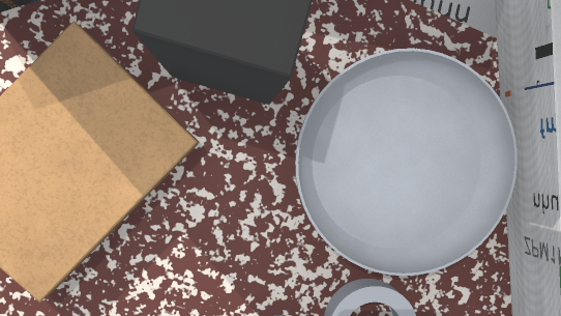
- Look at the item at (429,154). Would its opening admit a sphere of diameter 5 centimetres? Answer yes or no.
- yes
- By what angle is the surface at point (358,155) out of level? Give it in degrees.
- 0 deg
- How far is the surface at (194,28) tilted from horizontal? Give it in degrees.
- 0 deg
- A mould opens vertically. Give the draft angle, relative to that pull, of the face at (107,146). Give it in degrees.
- 90 deg
